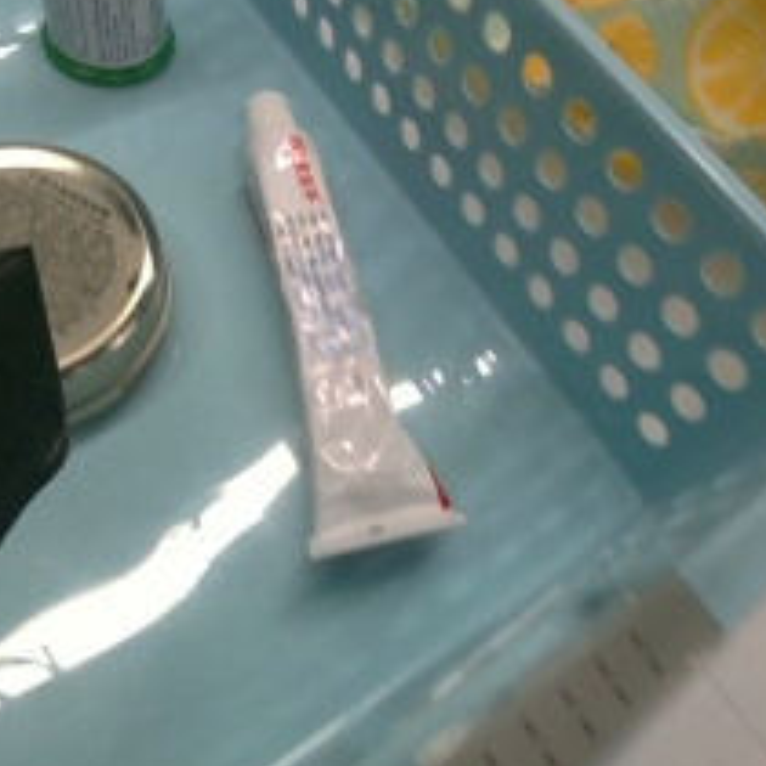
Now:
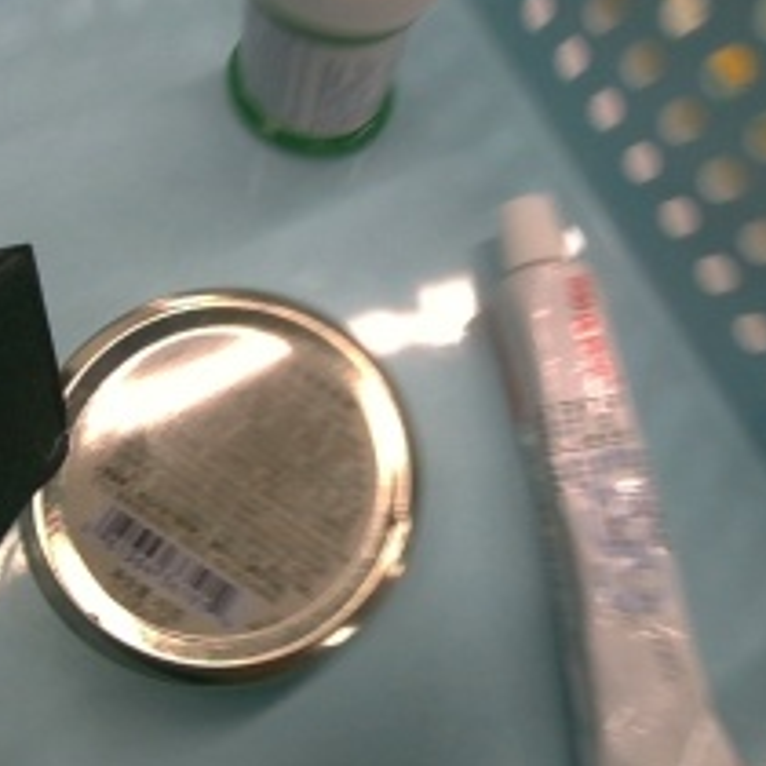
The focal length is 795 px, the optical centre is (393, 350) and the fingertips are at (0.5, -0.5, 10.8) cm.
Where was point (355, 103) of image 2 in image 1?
[131, 36]
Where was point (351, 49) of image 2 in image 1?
out of view
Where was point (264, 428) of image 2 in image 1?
[38, 229]
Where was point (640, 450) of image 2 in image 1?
[341, 247]
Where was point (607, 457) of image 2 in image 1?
[318, 253]
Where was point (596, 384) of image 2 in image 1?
[308, 205]
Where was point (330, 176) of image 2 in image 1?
[124, 100]
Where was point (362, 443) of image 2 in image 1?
[114, 237]
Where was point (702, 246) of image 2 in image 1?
[398, 112]
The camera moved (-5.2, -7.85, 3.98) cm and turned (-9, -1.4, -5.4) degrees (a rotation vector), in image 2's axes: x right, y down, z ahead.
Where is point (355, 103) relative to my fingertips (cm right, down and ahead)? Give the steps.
Match in image 1: (131, 36)
Lens distortion: small
With the camera's turn undone = (131, 36) rotated by (9, 1.4, 5.4) degrees = (171, -141)
Disparity in y = -141 - 103 = -244 px
Pixels from centre = -141 - 350 = -491 px
Depth = (focal length * move down - pixels from centre * move ahead) / disparity = (795 * (-7.85) - (-491) * 3.98) / (-244) = (-6240.75 - (-1954.18)) / (-244) = -4286.57 / (-244) = 17.6 cm
Right of the camera = (x - centre x) * depth / focal length = (355 - 393) * 17.6 / 795 = -0.8 cm
Down from the camera = (y - centre y) * depth / focal length = (103 - 350) * 17.6 / 795 = -5.5 cm
From the fingertips = (right, down, depth) - fingertips = (-0.8, -5.5, 17.6) - (0.5, -0.5, 10.8) = (-1.3, -5.0, 6.8) cm
Between the fingers? no
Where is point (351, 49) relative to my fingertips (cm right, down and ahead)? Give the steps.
Match in image 1: out of view, so can't triangulate
Depth by eye ~ 15.3 cm
Right of the camera = (x - centre x) * depth / focal length = (351 - 393) * 15.3 / 795 = -0.8 cm
Down from the camera = (y - centre y) * depth / focal length = (49 - 350) * 15.3 / 795 = -5.8 cm
From the fingertips = (right, down, depth) - fingertips = (-0.8, -5.8, 15.3) - (0.5, -0.5, 10.8) = (-1.3, -5.3, 4.5) cm
Between the fingers? no
